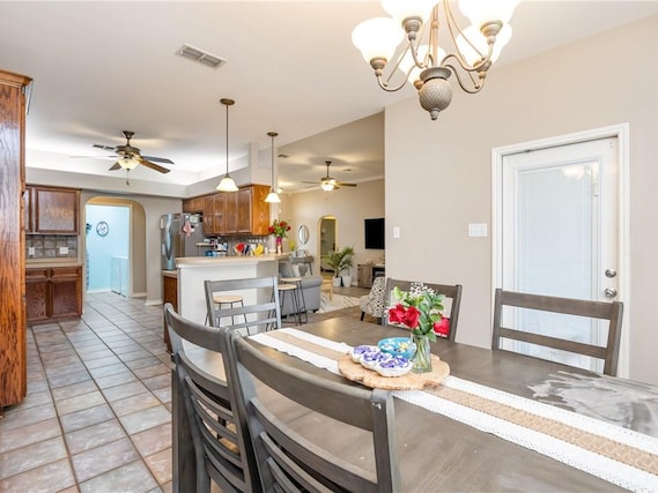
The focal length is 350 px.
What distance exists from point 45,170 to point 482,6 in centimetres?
681

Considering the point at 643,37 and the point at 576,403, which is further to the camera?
the point at 643,37

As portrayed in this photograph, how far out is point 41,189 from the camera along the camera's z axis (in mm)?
5738

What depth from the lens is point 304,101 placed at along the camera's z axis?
3.70 meters

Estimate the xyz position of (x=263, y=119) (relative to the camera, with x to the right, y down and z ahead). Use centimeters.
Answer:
(-80, -156, 429)

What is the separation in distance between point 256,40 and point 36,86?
7.70 feet

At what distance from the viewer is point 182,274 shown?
147 inches

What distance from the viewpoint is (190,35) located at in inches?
99.0

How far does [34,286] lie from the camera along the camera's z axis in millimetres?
5483

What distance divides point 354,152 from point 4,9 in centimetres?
491

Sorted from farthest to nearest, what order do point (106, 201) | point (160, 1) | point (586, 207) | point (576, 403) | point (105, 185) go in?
point (106, 201) > point (105, 185) > point (586, 207) > point (160, 1) > point (576, 403)

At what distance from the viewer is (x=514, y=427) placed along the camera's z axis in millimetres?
944

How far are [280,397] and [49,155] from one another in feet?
22.3

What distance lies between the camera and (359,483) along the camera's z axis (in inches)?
23.2

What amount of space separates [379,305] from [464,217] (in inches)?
68.6

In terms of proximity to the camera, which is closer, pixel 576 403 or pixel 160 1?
pixel 576 403

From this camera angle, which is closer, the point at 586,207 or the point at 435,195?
the point at 586,207

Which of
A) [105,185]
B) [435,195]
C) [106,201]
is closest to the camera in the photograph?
[435,195]

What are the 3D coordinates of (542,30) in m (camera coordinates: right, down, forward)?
(1.48, -1.50, 2.41)

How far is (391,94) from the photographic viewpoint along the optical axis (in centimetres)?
345

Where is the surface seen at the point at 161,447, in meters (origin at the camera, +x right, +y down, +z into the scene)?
(-1.02, 1.22, 2.14)

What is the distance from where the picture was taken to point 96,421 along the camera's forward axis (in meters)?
2.45

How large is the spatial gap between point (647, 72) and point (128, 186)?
7217 millimetres
